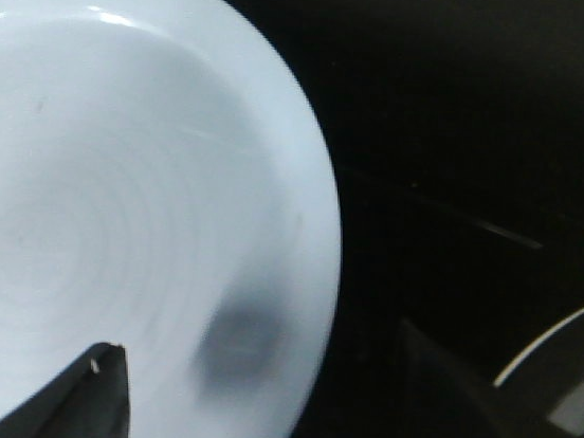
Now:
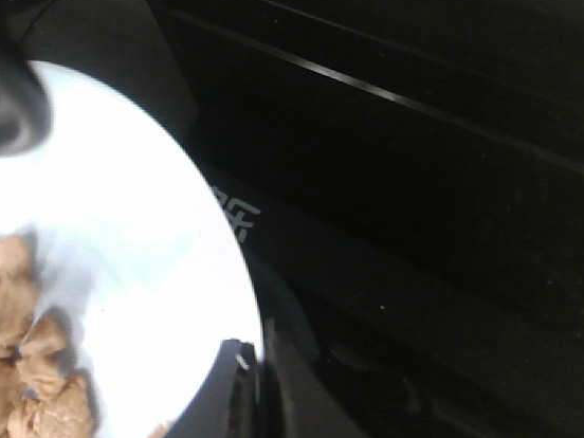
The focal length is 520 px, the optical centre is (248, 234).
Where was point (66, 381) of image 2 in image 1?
out of view
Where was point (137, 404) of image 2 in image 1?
out of view
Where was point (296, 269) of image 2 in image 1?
out of view
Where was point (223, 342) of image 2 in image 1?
moved
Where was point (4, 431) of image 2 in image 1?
out of view
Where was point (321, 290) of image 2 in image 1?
out of view
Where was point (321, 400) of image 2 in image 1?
on the gripper
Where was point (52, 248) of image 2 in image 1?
out of view
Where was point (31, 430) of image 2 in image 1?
out of view
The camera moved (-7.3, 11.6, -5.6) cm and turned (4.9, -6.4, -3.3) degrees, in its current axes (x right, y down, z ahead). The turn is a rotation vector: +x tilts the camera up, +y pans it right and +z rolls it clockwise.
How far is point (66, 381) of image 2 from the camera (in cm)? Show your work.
Match in image 1: out of view, so can't triangulate
Depth by eye: about 14.0 cm
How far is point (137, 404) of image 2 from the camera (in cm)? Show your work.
Match in image 1: out of view, so can't triangulate
Depth by eye: about 13.3 cm
